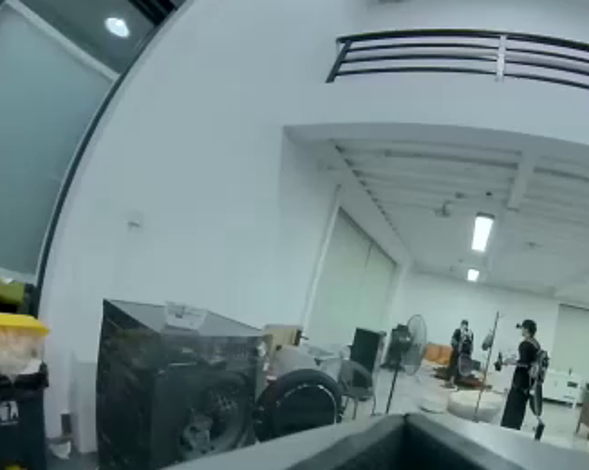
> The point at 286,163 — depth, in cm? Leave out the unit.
249.3
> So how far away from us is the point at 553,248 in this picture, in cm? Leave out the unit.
271.3
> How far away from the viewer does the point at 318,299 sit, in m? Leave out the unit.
3.453
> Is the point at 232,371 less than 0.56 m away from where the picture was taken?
Nope
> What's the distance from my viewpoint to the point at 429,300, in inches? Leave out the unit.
206.5
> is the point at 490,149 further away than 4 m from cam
Nope
